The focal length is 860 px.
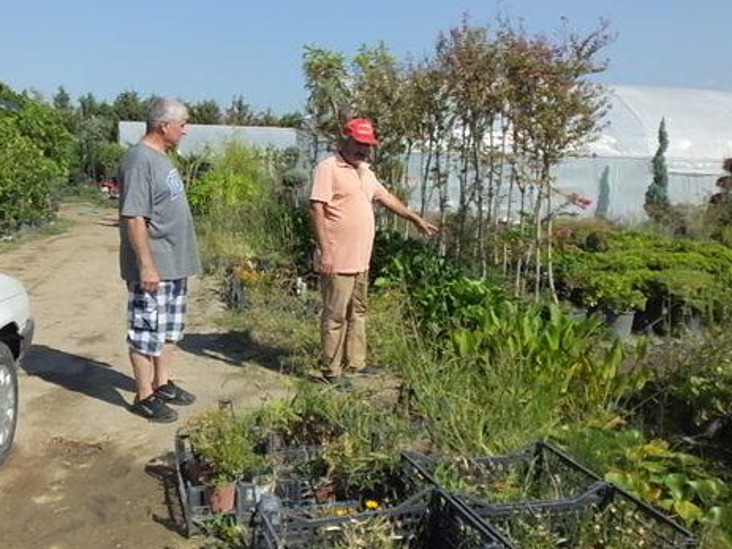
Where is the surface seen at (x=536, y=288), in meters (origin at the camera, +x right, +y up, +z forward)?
(1.44, -0.12, 7.41)

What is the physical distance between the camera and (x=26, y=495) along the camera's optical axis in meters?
4.20

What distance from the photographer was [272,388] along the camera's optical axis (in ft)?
20.0

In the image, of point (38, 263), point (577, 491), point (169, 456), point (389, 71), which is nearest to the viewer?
point (577, 491)

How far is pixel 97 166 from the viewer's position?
2994 centimetres

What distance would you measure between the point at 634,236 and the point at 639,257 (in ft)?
8.61

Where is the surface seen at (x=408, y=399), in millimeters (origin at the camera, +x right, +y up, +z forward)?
(223, -656, 4559)

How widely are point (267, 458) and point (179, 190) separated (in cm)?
180

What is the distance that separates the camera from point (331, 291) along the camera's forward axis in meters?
5.76

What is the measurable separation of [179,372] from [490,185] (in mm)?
3375

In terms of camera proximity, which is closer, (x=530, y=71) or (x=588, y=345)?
(x=588, y=345)

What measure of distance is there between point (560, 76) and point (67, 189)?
22973mm

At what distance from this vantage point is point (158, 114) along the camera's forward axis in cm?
491

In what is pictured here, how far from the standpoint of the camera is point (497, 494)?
11.8ft

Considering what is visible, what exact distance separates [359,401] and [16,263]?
902 cm

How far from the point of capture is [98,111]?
1590 inches

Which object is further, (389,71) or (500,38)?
(389,71)

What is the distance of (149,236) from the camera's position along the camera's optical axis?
16.3 feet

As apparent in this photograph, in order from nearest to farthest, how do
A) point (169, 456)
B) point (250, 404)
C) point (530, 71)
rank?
point (169, 456), point (250, 404), point (530, 71)

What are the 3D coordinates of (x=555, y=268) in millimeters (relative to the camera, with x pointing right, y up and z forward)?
(1926, 64, 8911)

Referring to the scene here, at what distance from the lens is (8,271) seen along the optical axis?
11.1 m

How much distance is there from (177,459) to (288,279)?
16.6 feet

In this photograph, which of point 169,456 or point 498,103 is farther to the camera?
point 498,103
